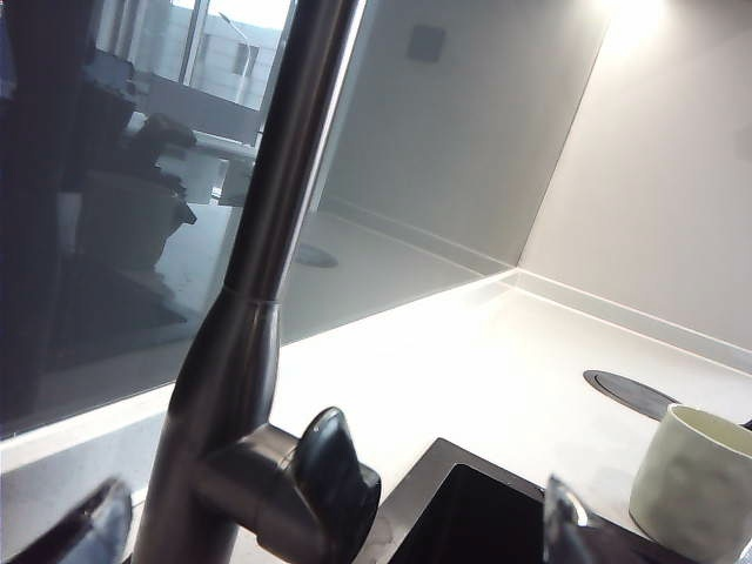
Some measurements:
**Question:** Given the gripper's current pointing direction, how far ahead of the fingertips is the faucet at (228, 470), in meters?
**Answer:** ~0.081 meters

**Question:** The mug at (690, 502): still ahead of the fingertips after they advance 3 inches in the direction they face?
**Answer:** yes

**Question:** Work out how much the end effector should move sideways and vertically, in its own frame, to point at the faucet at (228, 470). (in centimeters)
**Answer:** left by 5.2 centimeters and down by 8.5 centimeters

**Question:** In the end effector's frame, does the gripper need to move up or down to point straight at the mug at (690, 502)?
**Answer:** down

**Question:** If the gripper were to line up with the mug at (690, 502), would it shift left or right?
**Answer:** right

